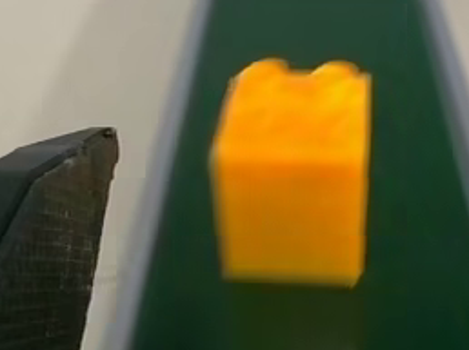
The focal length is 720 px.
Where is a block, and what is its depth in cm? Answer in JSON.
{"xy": [293, 171], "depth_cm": 14.6}
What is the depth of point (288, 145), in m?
0.147
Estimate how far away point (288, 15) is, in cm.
26.8
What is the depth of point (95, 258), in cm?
9.3
